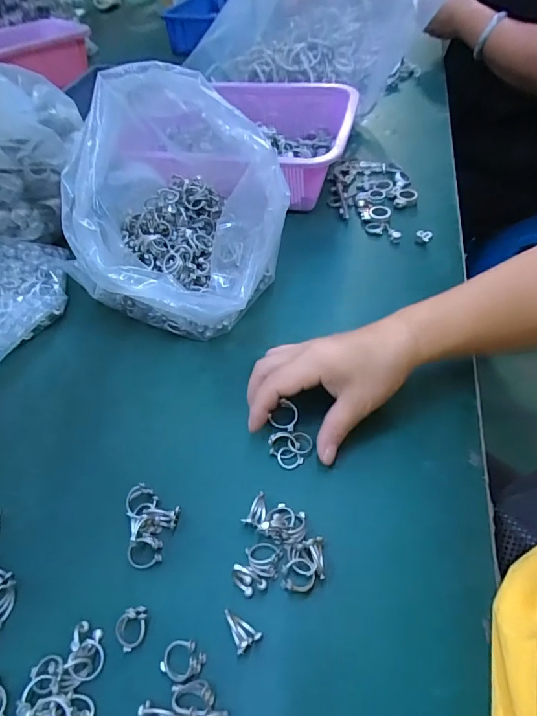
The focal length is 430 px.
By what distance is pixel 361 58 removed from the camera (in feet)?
2.538

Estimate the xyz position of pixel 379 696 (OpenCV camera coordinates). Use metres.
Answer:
(0.064, 0.195, 0.241)

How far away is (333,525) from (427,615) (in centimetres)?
7.8

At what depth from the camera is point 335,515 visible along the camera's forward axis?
308 mm

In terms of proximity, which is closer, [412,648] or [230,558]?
[412,648]

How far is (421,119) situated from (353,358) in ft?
1.831

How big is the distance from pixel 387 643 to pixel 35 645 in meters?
0.220

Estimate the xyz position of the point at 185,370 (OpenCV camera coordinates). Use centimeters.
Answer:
(-7.9, 1.3, 41.1)

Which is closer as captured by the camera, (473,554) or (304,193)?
(473,554)

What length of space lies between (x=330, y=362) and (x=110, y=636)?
0.231m

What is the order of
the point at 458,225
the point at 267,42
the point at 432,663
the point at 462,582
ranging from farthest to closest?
the point at 267,42, the point at 458,225, the point at 462,582, the point at 432,663

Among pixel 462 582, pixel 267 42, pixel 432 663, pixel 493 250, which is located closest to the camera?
pixel 432 663

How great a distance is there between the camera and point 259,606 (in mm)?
271

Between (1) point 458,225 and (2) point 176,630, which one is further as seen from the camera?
(1) point 458,225

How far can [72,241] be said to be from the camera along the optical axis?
1.158ft

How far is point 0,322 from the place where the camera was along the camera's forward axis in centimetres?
43.0

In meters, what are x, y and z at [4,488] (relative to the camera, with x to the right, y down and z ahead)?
(-0.209, 0.104, 0.335)

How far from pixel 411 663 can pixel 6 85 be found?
0.632 meters

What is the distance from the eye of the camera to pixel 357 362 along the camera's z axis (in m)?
0.317

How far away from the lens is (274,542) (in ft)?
0.966

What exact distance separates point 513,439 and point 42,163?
1.193m

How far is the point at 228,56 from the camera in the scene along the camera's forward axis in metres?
0.713

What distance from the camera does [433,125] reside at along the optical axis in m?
0.674
